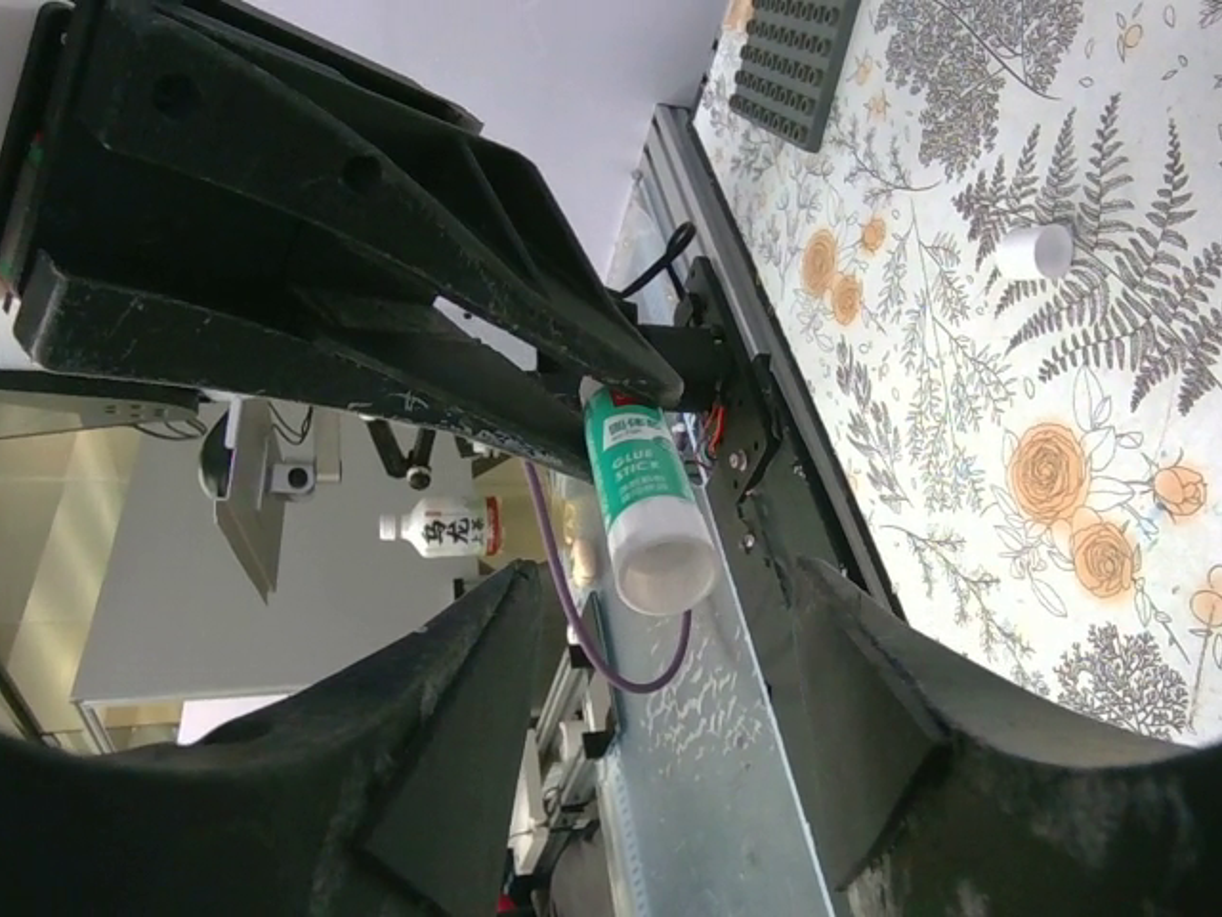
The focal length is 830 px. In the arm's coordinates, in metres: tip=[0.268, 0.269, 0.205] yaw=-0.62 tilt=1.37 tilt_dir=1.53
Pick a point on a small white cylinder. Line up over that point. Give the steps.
Small white cylinder: pixel (1035, 247)
Where the gripper would land: (665, 569)
Offset right in the image ≈ -0.092 m (measured in the arm's xy plane; from this camera angle, the point appears right of the landing spot)
Offset up in the image ≈ 0.114 m
Image right, in the arm's axes = (cos(yaw), sin(yaw)) = (cos(-0.62), sin(-0.62)) = (0.814, -0.581)
Image up, in the arm's axes = (-sin(yaw), cos(yaw)) = (0.581, 0.814)
Move = offset right × image right + offset up × image up = -0.092 × (0.814, -0.581) + 0.114 × (0.581, 0.814) = (-0.009, 0.146) m
Target = tip + move = (0.268, 0.269) + (-0.009, 0.146) = (0.259, 0.415) m
Length of the move = √((-0.009)² + 0.146²) = 0.146 m
Lined up already (within 0.02 m)? 0.146 ≥ 0.02, so no
